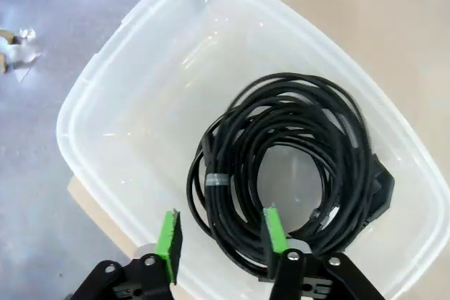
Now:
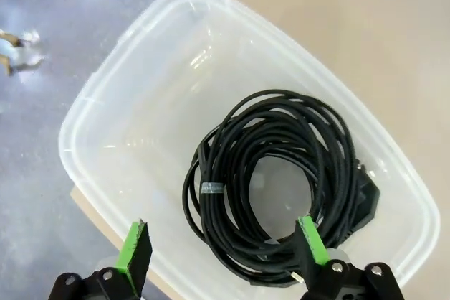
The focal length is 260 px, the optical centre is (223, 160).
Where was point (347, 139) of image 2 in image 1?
[361, 125]
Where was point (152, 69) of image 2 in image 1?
[156, 53]
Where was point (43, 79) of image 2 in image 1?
[39, 76]
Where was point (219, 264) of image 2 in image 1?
[227, 260]
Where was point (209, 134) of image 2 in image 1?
[213, 124]
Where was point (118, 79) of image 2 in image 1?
[120, 62]
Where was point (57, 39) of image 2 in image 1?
[54, 36]
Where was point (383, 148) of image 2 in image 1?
[398, 134]
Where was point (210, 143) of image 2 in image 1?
[214, 133]
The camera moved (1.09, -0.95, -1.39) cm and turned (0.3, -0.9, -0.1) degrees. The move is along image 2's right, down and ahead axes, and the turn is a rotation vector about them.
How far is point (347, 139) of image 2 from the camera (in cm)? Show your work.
Same point in image 1: (361, 125)
Lens distortion: too large to triangulate
Depth by eye ≈ 20.4 cm
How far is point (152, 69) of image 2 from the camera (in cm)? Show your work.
Same point in image 1: (156, 53)
Lens distortion: too large to triangulate
Depth by eye ≈ 25.1 cm
